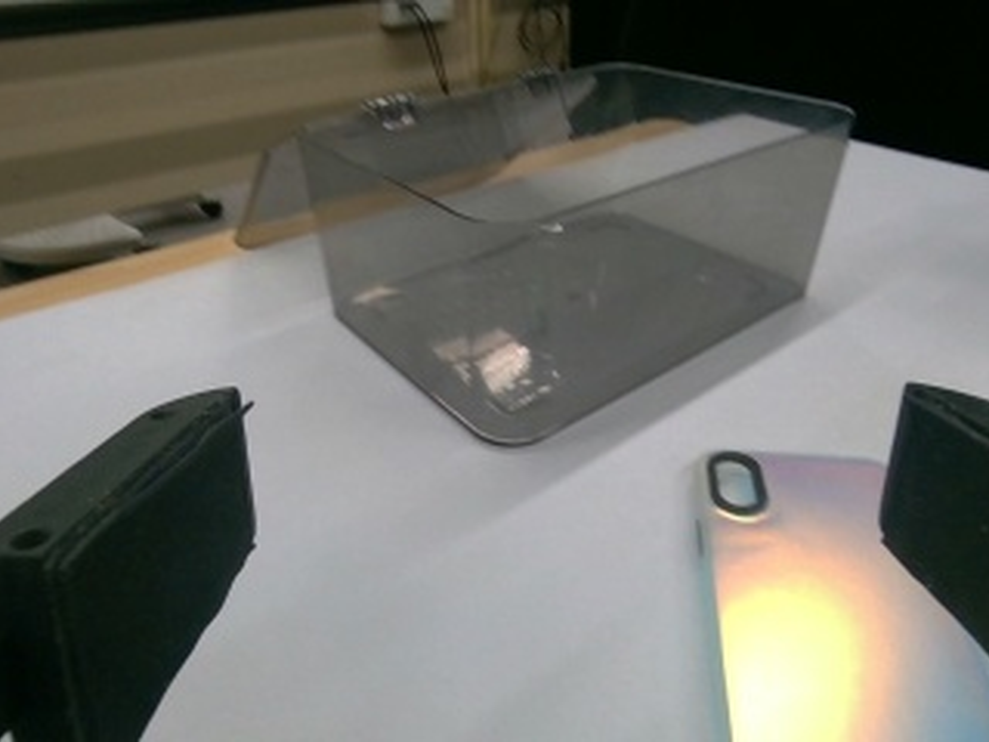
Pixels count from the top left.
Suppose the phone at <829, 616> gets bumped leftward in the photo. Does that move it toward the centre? yes
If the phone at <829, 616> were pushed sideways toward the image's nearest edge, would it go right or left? right
